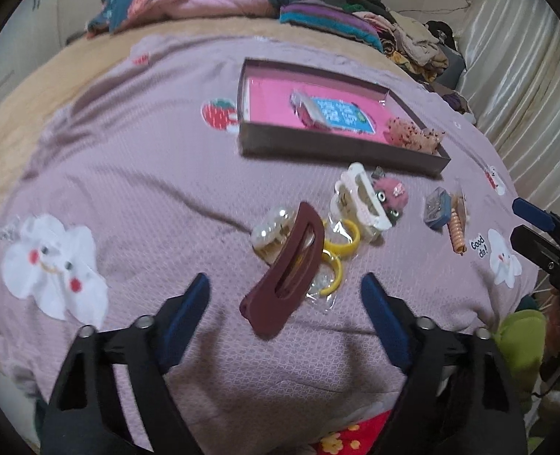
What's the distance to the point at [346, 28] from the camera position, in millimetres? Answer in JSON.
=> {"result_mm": 802}
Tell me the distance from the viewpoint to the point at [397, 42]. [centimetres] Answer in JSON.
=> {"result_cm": 110.3}
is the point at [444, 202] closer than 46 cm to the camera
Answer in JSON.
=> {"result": true}
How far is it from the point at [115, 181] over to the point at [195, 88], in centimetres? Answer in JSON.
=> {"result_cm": 19.0}
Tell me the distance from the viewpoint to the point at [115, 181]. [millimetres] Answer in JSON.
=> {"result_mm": 168}
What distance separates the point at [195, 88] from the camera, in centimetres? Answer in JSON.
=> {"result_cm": 26.7}
